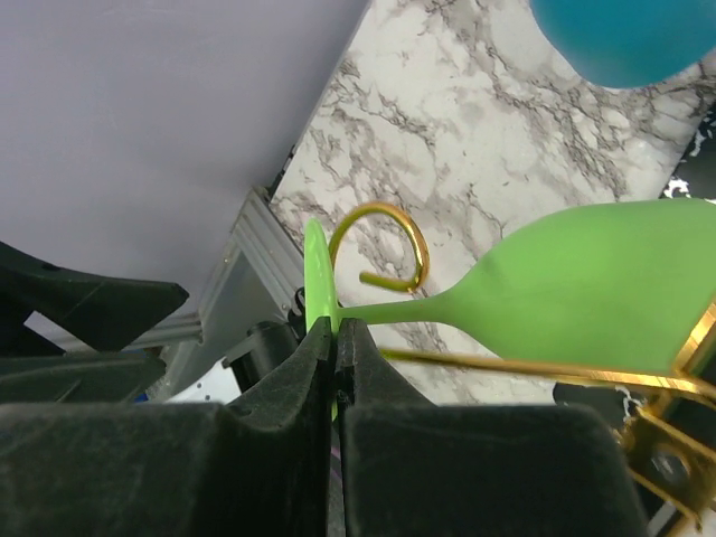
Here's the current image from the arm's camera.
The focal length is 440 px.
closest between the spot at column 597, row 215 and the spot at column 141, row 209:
spot at column 597, row 215
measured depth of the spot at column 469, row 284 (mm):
174
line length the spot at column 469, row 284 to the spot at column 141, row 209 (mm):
536
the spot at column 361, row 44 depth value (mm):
520
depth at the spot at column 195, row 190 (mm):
612
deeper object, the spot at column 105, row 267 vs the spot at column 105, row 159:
spot at column 105, row 267
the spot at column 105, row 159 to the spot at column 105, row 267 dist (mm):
179
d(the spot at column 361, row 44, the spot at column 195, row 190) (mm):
295
